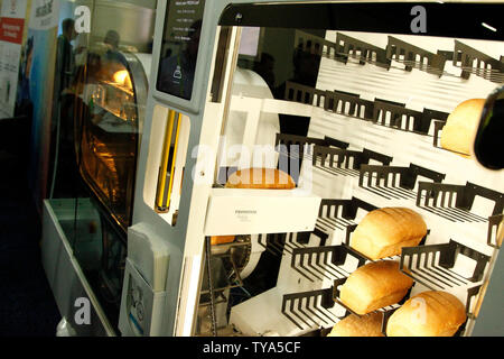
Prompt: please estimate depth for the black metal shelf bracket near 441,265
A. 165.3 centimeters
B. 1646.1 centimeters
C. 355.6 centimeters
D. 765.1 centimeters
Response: A.

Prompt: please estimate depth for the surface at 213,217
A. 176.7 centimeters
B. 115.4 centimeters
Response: A.

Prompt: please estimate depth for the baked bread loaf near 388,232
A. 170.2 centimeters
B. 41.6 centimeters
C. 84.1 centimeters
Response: A.

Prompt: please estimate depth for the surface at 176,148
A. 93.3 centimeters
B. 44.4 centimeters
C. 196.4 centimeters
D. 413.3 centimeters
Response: C.

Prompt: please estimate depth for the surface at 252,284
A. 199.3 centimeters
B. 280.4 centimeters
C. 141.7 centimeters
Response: A.

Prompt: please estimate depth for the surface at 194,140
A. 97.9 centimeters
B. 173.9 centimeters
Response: B.

